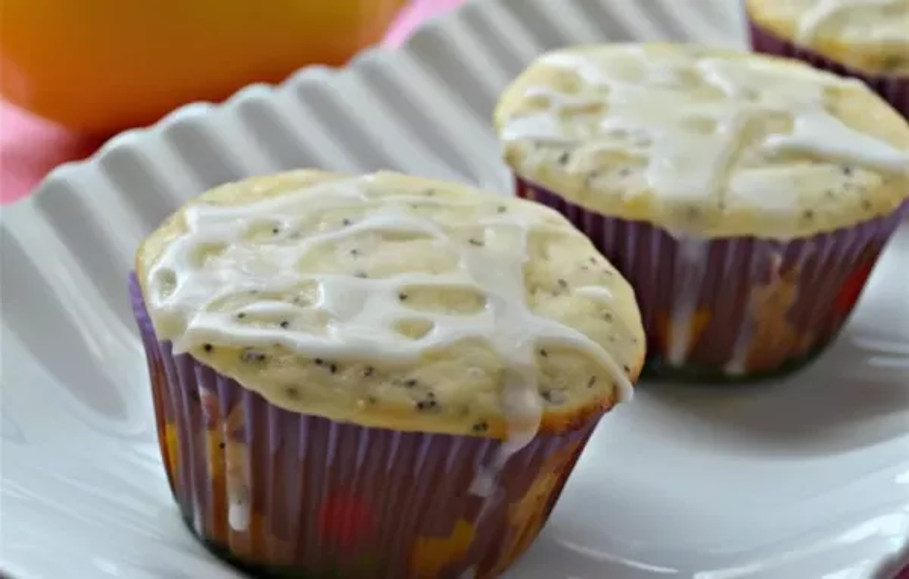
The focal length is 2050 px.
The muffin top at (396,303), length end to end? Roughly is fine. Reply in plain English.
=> 7 centimetres or so.
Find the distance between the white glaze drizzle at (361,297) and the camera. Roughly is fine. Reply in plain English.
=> The depth is 28 centimetres.
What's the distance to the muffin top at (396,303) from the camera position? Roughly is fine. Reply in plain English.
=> 28 centimetres, roughly.
